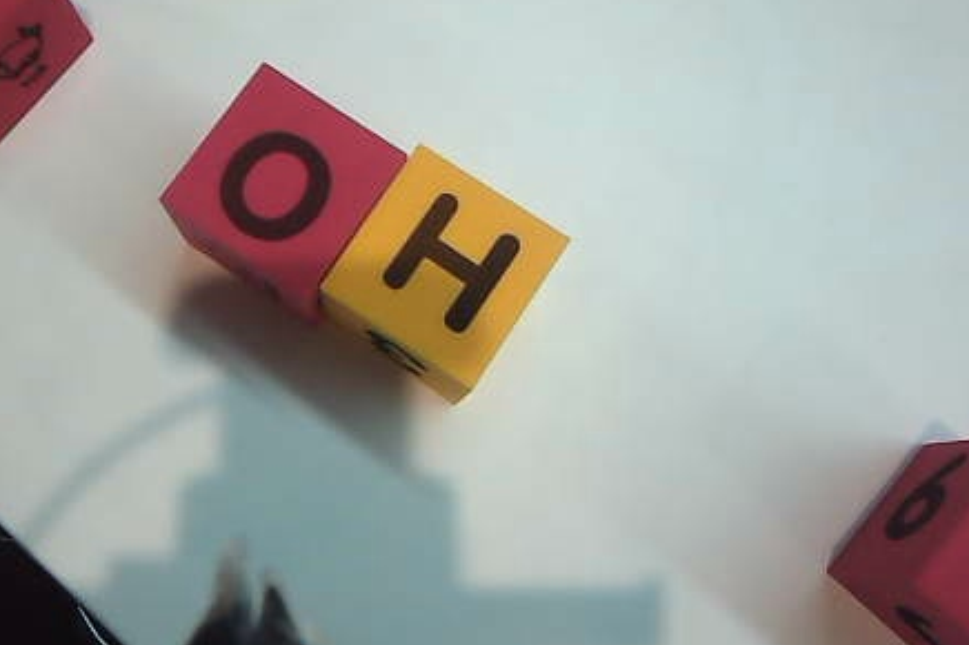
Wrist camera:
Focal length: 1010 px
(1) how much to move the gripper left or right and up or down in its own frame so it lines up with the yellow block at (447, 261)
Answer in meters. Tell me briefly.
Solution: Move 0.032 m right and 0.071 m down.
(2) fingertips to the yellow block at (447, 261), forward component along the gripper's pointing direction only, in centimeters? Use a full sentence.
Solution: Ignoring sideways offset, the yellow block at (447, 261) is ahead of the fingertips along the approach axis by 16.4 cm.
